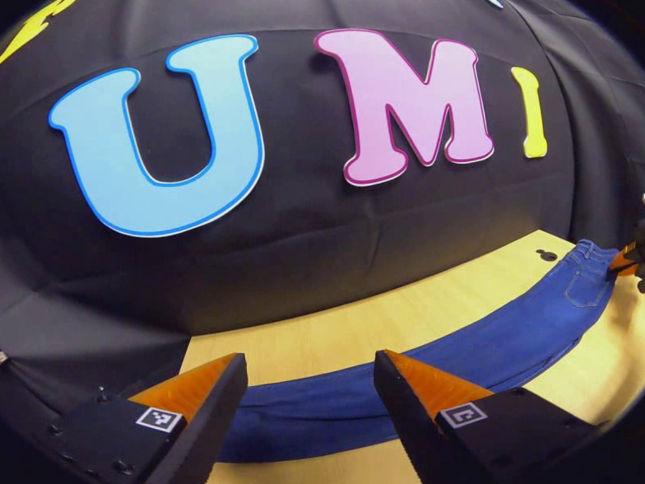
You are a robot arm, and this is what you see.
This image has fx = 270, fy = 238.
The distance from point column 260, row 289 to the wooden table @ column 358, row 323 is 219 millimeters.
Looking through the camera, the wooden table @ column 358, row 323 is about 528 millimeters away.
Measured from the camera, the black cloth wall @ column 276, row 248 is 438 millimeters away.
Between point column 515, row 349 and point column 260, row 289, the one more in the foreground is point column 515, row 349.
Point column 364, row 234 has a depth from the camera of 468 millimeters.
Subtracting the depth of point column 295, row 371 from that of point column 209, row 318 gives 70 millimeters.
